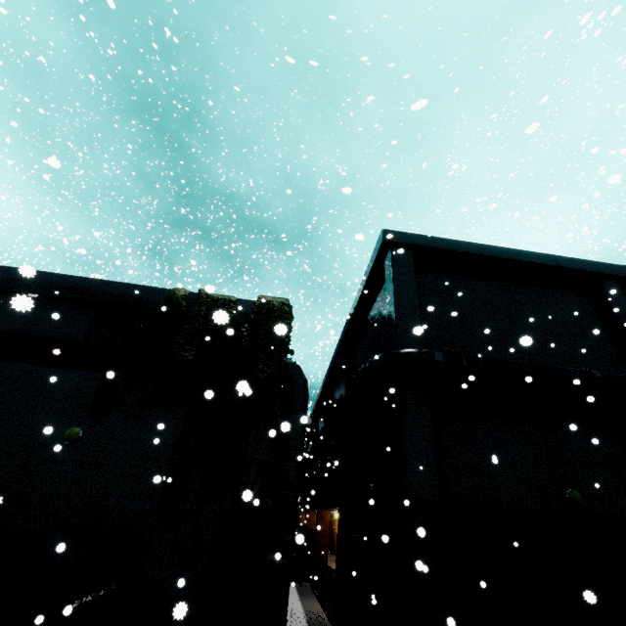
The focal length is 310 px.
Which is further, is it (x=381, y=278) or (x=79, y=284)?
(x=381, y=278)

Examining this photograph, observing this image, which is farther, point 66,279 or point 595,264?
point 595,264

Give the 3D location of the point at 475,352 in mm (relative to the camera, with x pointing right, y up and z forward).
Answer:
(6471, -1574, 12438)

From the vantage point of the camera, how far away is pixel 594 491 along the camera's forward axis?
10.1 meters

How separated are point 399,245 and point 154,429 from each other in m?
12.0

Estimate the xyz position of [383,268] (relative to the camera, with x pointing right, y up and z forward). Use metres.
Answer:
(3.55, 2.23, 15.68)

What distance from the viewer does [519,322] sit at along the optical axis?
13.5 meters

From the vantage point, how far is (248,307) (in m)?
11.7

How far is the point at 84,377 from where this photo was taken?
989cm

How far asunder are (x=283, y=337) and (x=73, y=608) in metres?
8.37

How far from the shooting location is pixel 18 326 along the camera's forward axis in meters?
10.5

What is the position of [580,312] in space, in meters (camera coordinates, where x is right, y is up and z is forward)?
(12.17, 0.02, 14.23)

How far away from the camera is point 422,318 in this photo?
13.1 m

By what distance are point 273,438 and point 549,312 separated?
13.2 meters

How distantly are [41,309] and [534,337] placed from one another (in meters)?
19.0

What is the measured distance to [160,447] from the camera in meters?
9.06

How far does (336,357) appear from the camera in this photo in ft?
80.7

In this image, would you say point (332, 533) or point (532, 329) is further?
point (332, 533)

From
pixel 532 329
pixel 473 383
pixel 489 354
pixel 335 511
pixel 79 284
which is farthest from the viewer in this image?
pixel 335 511

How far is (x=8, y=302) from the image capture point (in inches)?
432

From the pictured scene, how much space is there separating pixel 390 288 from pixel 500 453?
713 cm

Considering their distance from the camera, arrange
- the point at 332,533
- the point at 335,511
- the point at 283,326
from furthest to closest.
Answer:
the point at 332,533 > the point at 335,511 > the point at 283,326

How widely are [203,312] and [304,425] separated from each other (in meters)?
5.42
